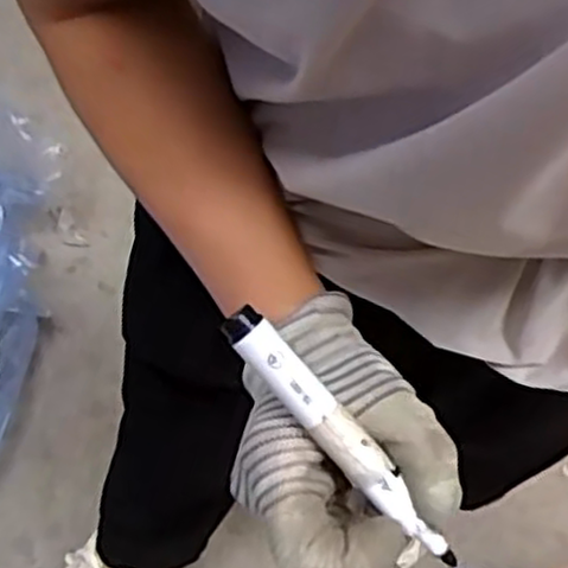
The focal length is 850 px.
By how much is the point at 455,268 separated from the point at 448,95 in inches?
5.54

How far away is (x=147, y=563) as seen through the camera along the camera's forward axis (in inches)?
42.54

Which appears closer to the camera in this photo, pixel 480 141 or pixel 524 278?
pixel 480 141

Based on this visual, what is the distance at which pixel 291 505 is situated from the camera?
309 millimetres

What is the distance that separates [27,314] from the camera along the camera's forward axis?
1.273 meters

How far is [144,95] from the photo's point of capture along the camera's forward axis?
1.216 ft

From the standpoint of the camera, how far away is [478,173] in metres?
0.270

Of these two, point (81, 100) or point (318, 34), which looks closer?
point (318, 34)

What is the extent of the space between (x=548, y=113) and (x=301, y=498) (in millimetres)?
163

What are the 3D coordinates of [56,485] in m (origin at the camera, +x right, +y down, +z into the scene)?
(-0.328, 0.290, 1.211)

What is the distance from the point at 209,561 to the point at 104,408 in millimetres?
275

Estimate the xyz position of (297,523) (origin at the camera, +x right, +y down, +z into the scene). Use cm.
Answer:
(0.5, 8.6, 30.7)

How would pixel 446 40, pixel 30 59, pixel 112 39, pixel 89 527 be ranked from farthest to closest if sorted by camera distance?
1. pixel 30 59
2. pixel 89 527
3. pixel 112 39
4. pixel 446 40

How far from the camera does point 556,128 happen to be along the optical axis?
0.226 meters

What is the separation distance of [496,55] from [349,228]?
171mm

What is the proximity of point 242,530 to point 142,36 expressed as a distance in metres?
0.962

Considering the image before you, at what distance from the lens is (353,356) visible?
34.8 centimetres

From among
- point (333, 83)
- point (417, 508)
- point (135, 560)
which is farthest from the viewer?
point (135, 560)

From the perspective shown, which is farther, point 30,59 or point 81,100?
point 30,59

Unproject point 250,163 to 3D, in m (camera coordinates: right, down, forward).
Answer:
(-0.015, -0.056, 0.390)

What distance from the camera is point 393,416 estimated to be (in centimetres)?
32.4

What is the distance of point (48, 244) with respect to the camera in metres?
1.385

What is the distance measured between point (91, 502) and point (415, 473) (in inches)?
38.63
